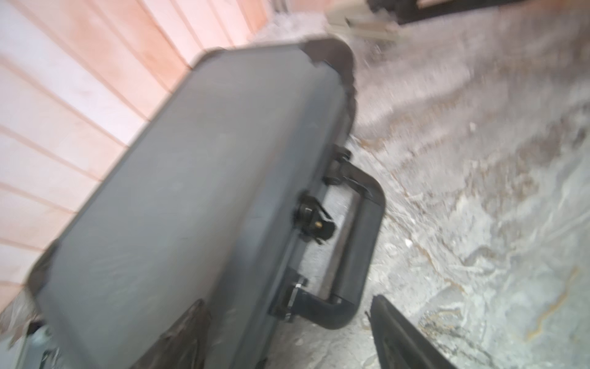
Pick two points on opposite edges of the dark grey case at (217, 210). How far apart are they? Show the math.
Real size ≈ 30.3 cm
Edge pixels: (68, 226), (382, 193)
Size in pixels = sqrt((382 - 68)^2 + (226 - 193)^2) = 316 px
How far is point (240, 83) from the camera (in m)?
0.212
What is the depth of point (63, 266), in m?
0.175
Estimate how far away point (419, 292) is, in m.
0.171
